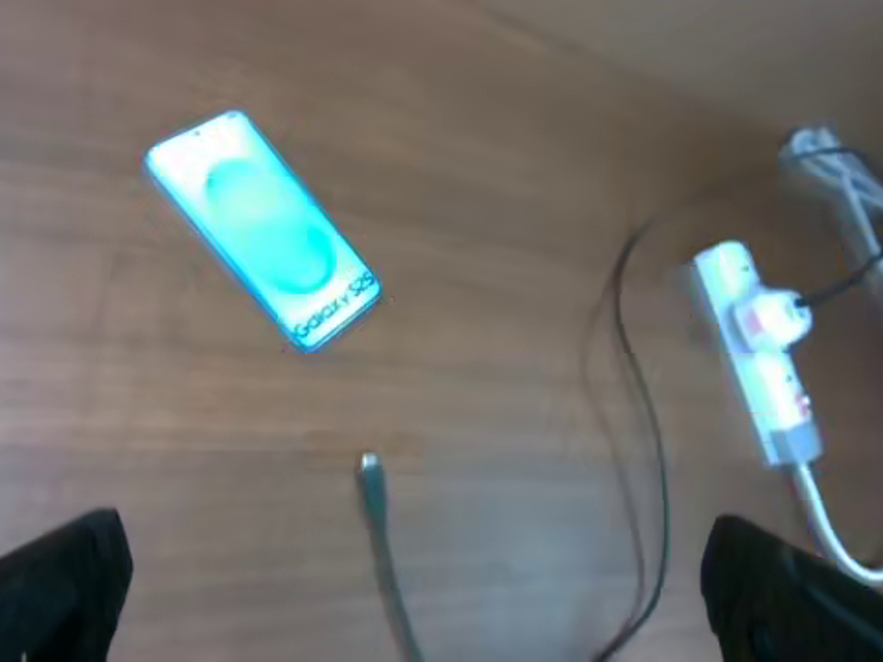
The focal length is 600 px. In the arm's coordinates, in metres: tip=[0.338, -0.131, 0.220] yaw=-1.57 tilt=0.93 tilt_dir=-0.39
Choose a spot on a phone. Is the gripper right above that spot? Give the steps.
Phone: at (238, 194)
Spot straight below the gripper: (198, 558)
Gap right in the picture ≈ -0.009 m, after correcting for the viewing angle (in raw pixels, the point is right of the landing spot)
Gap up in the picture ≈ 0.200 m
Picture right, in the arm's axes = (cos(yaw), sin(yaw)) = (cos(-1.57), sin(-1.57)) = (0.001, -1.000)
Picture up, in the arm's axes = (-sin(yaw), cos(yaw)) = (1.000, 0.001)
Move = gap right · picture right + gap up · picture up = -0.009 · (0.001, -1.000) + 0.200 · (1.000, 0.001) = (0.200, 0.009) m
Goal = tip + move = (0.338, -0.131) + (0.200, 0.009) = (0.538, -0.122) m
Length of the move = √(0.200² + 0.009²) = 0.200 m
Lined up (within 0.02 m)? 0.200 ≥ 0.02, so no
